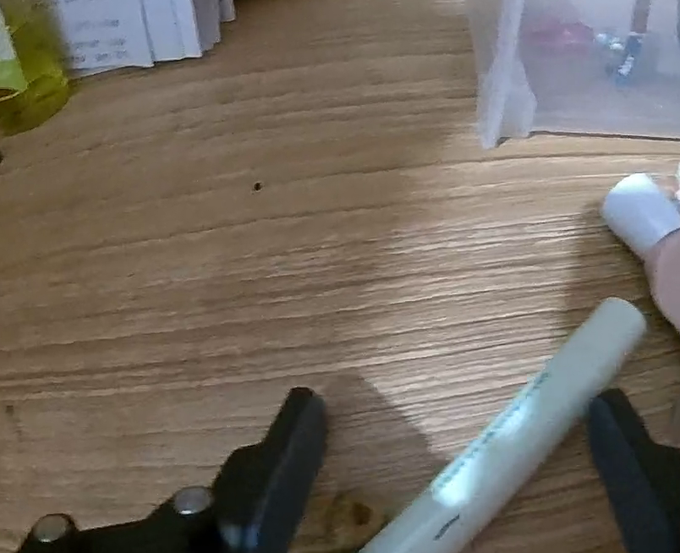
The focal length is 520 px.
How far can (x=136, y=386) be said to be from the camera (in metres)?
0.142

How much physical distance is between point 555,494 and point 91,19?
26.6cm

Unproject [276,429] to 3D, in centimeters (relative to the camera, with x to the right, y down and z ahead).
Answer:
(-1.4, 3.0, 10.0)

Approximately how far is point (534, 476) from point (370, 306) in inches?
2.54

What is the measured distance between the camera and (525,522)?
4.25 inches

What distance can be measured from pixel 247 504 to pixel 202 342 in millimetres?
75

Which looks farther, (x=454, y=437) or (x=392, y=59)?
(x=392, y=59)

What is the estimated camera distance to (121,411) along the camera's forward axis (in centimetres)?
13.8

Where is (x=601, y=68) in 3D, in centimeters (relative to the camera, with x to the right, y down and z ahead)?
(8.4, -7.0, 14.7)

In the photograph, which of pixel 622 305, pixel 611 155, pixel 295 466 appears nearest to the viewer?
pixel 295 466

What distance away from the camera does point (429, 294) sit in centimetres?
14.7

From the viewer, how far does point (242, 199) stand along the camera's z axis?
0.579 ft

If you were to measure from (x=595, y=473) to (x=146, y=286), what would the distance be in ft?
0.466

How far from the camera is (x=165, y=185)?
0.186 m

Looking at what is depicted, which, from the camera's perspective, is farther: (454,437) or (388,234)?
(388,234)

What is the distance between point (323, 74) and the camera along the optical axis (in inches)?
8.37

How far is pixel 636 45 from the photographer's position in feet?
0.446

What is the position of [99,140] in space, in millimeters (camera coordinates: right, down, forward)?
(-109, -57, 208)

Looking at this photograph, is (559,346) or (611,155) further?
(611,155)

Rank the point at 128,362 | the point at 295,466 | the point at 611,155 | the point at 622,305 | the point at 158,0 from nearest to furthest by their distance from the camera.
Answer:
1. the point at 295,466
2. the point at 622,305
3. the point at 128,362
4. the point at 611,155
5. the point at 158,0

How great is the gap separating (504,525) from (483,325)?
0.055m

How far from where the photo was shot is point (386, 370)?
13.6cm
